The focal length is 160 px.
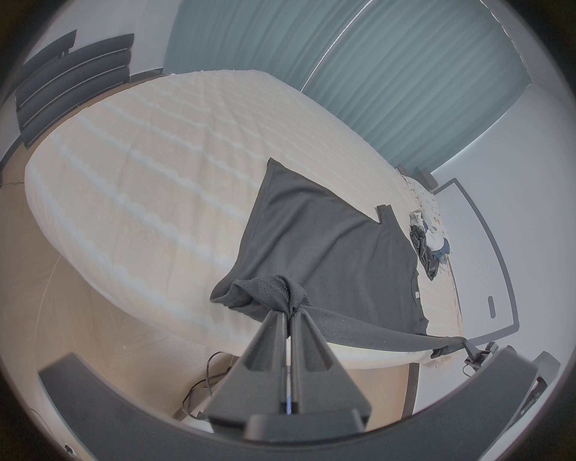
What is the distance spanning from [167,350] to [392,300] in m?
0.691

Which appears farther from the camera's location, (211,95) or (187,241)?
(211,95)

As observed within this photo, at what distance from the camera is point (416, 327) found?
32.7 cm

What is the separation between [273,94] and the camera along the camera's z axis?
634 millimetres

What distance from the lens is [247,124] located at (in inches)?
14.37

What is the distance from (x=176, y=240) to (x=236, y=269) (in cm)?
8.5

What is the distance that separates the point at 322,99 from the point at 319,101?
3.1 cm

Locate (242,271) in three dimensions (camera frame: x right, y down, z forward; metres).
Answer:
(-0.057, 0.052, 0.192)

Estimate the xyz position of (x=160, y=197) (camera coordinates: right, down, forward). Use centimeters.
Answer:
(-17.7, -4.6, 17.9)

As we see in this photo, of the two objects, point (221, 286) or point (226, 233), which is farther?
point (226, 233)

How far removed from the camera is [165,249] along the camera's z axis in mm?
157

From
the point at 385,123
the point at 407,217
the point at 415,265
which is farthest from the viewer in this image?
the point at 385,123

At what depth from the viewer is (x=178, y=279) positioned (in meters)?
0.151

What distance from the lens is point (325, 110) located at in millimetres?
1017

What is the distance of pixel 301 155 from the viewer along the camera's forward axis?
0.420 meters

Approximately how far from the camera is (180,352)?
37.1cm

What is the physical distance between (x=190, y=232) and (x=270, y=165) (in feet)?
0.704

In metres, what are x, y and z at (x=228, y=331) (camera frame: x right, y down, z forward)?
(-0.069, 0.120, 0.158)

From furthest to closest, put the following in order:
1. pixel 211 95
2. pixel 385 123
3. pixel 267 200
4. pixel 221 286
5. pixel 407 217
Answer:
pixel 385 123, pixel 407 217, pixel 211 95, pixel 267 200, pixel 221 286

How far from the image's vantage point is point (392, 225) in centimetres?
50.5

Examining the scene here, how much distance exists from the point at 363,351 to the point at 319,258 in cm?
19.4

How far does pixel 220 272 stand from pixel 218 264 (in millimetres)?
11

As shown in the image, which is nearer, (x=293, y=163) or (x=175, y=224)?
(x=175, y=224)
